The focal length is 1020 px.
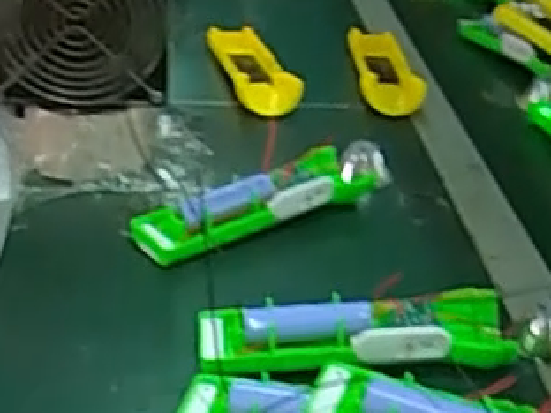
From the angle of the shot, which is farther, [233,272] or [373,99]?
[373,99]

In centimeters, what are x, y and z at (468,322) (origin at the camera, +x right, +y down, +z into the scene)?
(10.3, 6.2, 53.8)

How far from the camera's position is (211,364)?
1.668 feet

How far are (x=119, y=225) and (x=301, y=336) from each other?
18.2cm

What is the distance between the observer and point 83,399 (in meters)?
0.527

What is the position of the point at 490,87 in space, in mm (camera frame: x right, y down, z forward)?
(220, -122, 1033)

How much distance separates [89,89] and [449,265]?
266 millimetres

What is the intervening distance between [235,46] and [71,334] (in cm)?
41.3

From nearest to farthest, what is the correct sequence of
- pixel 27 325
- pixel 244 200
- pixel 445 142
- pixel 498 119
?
pixel 27 325, pixel 244 200, pixel 445 142, pixel 498 119

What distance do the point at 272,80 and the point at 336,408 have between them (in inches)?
17.73

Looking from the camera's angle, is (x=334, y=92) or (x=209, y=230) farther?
(x=334, y=92)

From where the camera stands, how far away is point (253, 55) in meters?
0.895

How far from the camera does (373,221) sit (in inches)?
26.78

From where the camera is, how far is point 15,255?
62.3cm

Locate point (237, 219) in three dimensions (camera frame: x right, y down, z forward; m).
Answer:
(-0.023, 0.008, 0.628)

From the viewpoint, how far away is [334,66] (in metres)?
0.928

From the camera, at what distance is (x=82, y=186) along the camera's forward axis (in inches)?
27.23

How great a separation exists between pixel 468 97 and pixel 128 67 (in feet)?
1.591

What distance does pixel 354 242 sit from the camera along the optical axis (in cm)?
66.0

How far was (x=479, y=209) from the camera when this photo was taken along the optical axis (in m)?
0.720

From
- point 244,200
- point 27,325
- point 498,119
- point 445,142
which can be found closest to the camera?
point 27,325

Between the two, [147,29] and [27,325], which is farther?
[147,29]

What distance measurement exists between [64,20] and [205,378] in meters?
0.275
